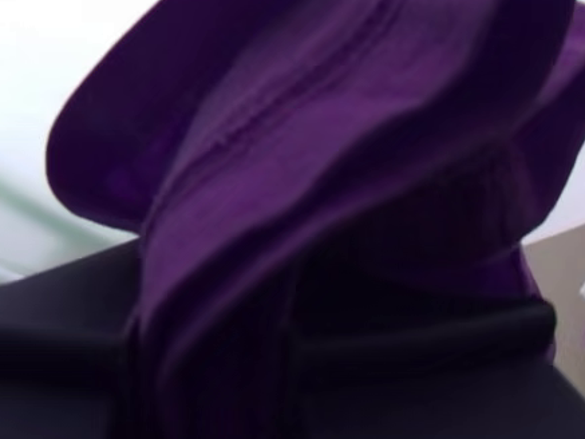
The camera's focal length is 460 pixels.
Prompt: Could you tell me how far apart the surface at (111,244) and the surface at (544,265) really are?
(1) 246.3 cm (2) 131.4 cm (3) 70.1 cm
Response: (3)

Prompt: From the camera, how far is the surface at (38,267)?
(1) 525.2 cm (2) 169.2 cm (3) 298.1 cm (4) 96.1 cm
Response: (4)

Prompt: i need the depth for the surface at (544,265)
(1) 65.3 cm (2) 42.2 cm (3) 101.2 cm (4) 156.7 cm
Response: (2)

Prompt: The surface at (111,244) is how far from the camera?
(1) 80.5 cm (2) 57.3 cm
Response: (1)

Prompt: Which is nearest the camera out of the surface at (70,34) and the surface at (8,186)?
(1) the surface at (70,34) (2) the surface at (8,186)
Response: (1)

